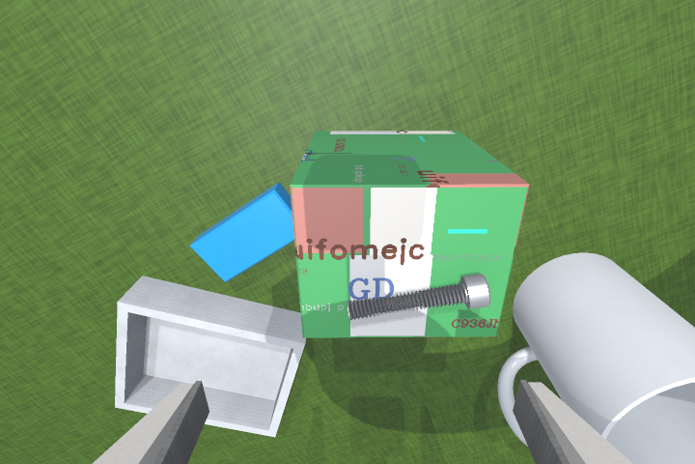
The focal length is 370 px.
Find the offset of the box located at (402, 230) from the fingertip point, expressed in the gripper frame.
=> 1.5cm right, 1.9cm up and 5.6cm forward to get there.
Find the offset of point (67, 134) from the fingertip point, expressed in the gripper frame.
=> 17.1cm left, 3.5cm up and 15.2cm forward to get there.
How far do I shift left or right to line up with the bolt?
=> From here, 3.8cm right.
